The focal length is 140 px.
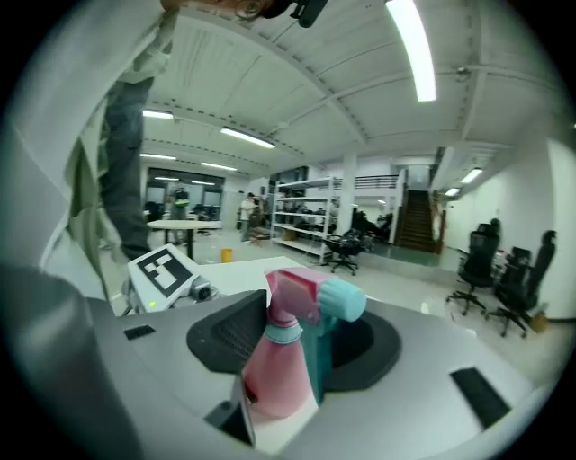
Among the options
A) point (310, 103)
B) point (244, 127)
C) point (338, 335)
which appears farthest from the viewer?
point (244, 127)

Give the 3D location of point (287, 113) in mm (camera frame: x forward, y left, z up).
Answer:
(2170, 66, 2173)

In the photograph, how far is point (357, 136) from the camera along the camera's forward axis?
2.28 metres

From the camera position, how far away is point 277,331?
0.10m

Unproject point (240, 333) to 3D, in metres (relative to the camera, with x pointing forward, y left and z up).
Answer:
(0.071, 0.032, -0.069)

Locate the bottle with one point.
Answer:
[274, 376]

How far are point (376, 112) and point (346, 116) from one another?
21.10 inches

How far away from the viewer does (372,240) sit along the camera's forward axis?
2.81 metres

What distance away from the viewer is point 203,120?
2122mm

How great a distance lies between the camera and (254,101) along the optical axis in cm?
185.9

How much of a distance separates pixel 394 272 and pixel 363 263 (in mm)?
708

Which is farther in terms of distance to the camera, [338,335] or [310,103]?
[310,103]

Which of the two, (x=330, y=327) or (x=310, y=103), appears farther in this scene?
(x=310, y=103)

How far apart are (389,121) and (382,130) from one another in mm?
317

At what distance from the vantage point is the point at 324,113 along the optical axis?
204.1 cm

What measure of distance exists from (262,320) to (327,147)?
3.97m

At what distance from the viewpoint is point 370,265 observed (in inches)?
106.29

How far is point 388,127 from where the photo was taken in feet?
6.37
